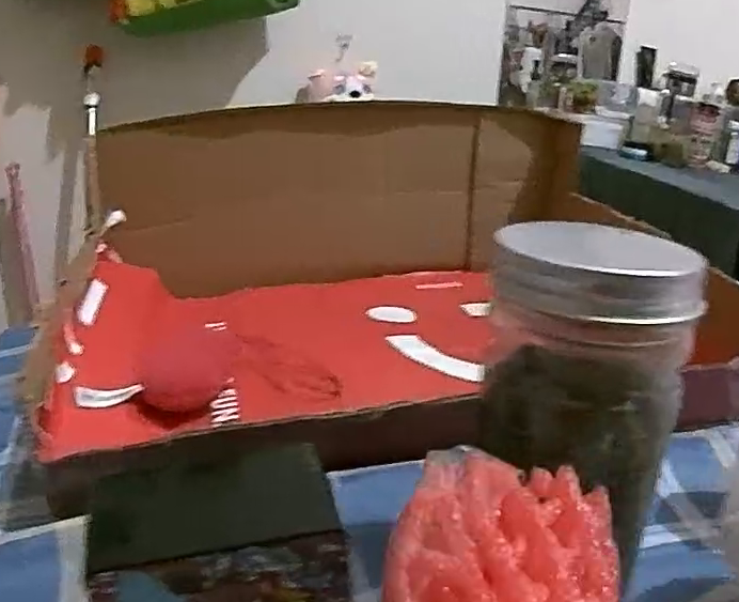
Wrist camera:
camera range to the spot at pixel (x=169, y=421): 0.313 metres
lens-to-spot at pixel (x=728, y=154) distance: 1.351 metres
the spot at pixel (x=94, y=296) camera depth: 0.392 metres
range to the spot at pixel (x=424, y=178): 0.505 metres
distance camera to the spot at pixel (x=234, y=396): 0.341 metres
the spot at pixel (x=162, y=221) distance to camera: 0.466 metres
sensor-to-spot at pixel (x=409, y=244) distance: 0.521 metres
